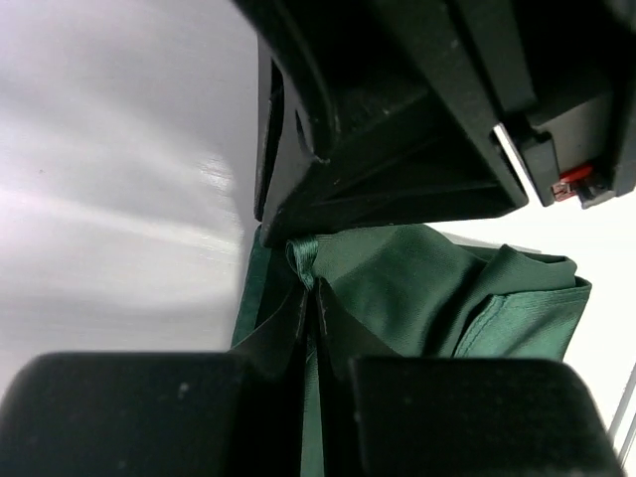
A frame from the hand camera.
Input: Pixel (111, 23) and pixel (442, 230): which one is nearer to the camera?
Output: Pixel (111, 23)
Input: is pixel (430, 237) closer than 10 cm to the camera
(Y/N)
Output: N
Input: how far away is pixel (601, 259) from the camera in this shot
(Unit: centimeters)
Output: About 21.1 cm
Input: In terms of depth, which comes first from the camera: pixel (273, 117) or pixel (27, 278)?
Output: Pixel (273, 117)
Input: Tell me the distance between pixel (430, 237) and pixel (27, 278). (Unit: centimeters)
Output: About 14.7 cm
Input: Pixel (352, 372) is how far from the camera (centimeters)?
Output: About 3.5 cm
